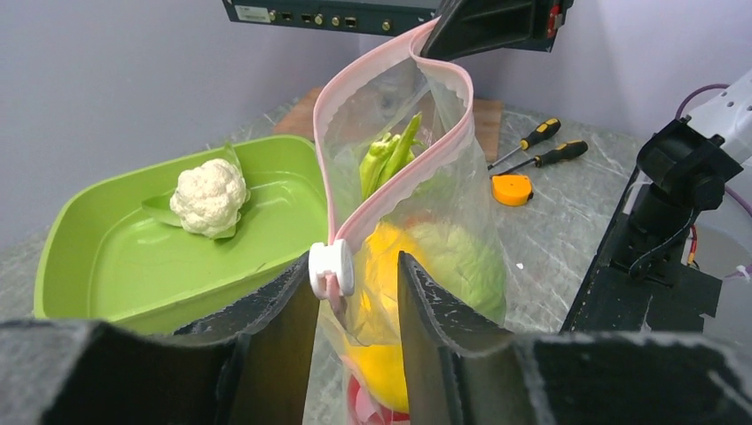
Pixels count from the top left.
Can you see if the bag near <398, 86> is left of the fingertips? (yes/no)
No
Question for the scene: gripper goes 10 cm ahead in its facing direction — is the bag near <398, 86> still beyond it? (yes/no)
Yes
